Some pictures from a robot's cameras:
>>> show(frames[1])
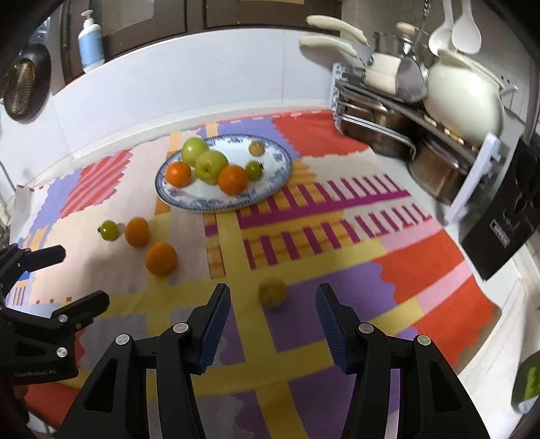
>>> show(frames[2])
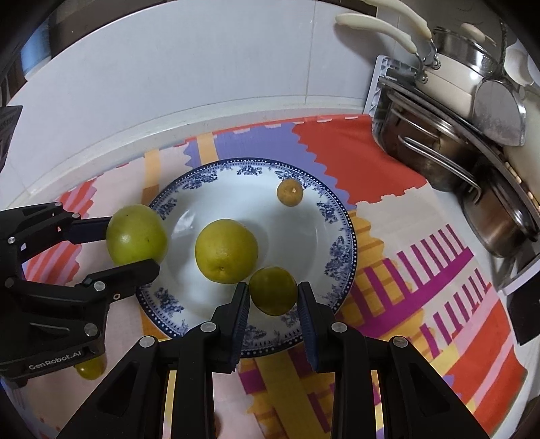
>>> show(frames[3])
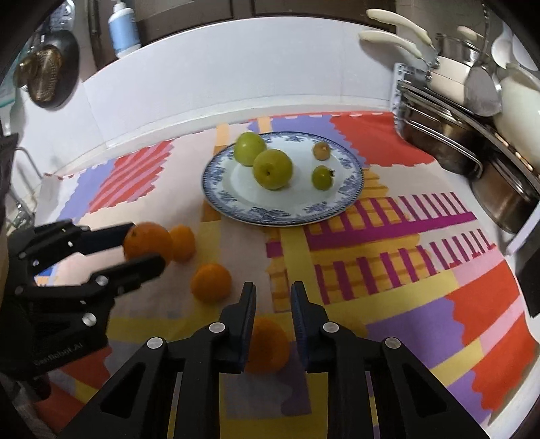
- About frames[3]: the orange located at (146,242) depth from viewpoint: 12 cm
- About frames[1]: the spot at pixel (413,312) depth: 17 cm
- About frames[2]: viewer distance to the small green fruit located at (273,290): 12 cm
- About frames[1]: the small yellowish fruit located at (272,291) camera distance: 17 cm
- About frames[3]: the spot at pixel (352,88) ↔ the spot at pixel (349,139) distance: 15 cm
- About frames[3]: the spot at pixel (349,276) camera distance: 18 cm
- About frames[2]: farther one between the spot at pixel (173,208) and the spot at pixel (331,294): The spot at pixel (173,208)
